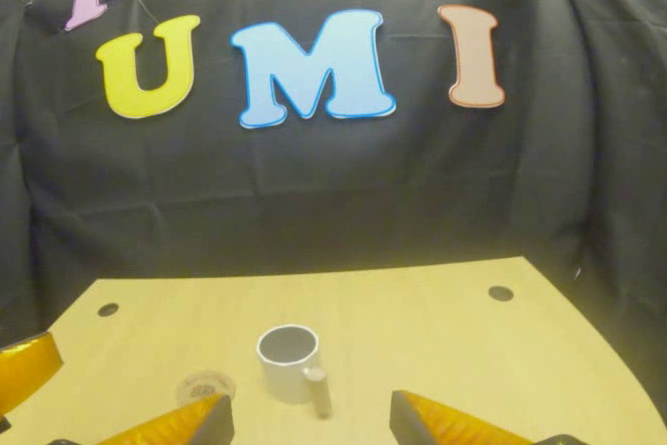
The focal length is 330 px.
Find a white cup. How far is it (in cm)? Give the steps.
Position in the image: (288, 342)
Edge pixels: (261, 365), (318, 362)
Size in pixels = √((318 − 261)² + (365 − 362)²) = 57 px
Actual size ≈ 6.5 cm
Depth = focal length × actual size / size in pixels = 330 × 6.5 / 57 = 37.6 cm
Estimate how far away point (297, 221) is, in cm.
81.5
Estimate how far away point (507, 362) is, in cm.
41.5
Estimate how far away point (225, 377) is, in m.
0.46
